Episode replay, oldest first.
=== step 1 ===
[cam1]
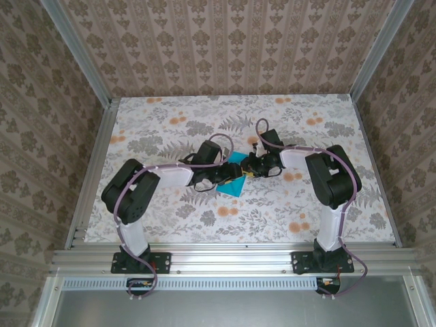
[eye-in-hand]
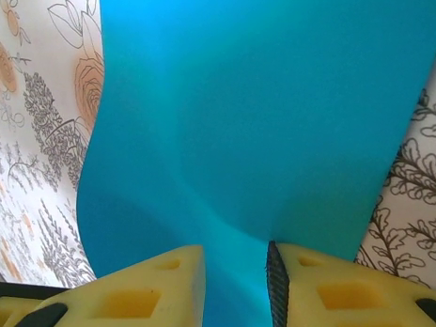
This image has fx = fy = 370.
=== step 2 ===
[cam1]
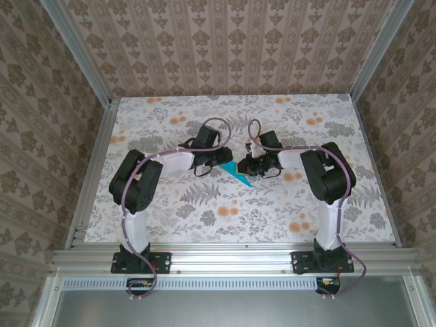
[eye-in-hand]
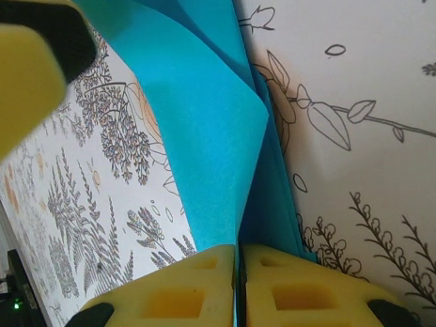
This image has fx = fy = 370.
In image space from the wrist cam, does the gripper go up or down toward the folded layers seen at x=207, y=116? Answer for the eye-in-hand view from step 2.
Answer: Move up in the image.
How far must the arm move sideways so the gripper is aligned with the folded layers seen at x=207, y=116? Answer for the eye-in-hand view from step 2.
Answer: Just about 0.9 cm left.
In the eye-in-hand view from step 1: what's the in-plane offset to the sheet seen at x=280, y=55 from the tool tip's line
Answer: Shift 0.8 cm right and 5.3 cm up.
